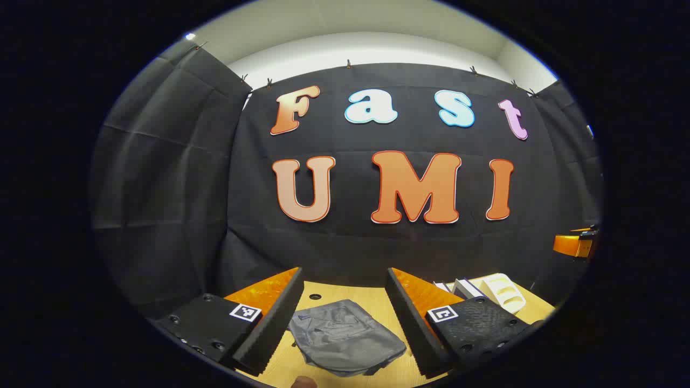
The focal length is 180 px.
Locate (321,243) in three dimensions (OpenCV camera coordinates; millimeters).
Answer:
(-108, 246, 783)

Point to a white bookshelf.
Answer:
(504,291)

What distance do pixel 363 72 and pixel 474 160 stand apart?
0.774 m

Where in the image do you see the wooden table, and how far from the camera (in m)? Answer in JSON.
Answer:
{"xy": [323, 293], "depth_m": 0.709}

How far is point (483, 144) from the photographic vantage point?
587 mm

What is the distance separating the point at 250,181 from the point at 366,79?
0.902 meters

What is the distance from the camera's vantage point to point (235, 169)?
880 millimetres

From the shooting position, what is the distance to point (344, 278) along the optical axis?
779mm

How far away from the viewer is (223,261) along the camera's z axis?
2.583 feet

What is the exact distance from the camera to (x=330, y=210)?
29.90 inches

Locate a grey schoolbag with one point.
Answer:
[345, 337]

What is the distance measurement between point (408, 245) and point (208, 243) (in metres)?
1.043

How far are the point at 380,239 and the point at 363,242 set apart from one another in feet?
0.255

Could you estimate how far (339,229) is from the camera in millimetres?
756

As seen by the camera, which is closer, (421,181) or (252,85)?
(421,181)

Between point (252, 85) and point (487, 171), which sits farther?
point (252, 85)

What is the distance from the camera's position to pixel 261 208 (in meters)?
0.852

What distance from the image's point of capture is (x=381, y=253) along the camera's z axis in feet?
2.381

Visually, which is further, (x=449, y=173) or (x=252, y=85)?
(x=252, y=85)

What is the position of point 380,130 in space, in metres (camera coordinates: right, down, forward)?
(0.161, -0.342, 0.698)
